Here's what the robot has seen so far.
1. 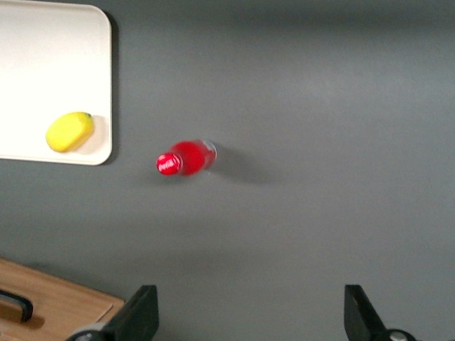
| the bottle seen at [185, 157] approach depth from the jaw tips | 274mm |
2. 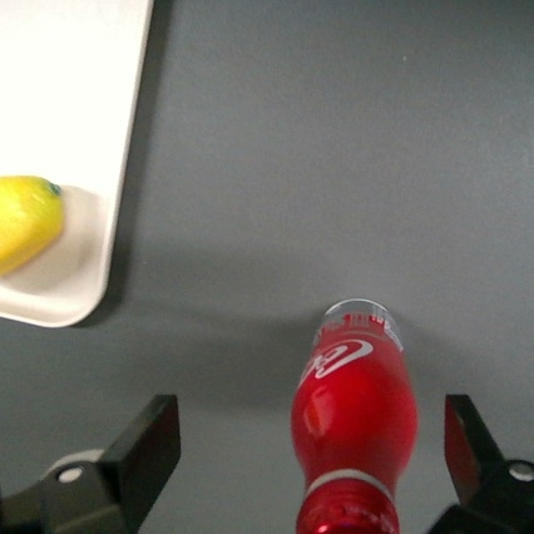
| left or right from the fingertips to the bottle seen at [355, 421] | right |
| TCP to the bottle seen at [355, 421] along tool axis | 5mm |
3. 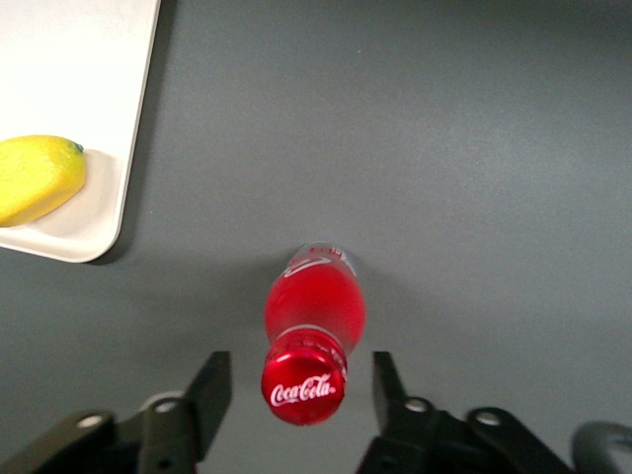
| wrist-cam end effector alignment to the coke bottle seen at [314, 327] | 8mm right, 23mm up |
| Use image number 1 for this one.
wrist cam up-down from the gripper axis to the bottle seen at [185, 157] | 50mm up |
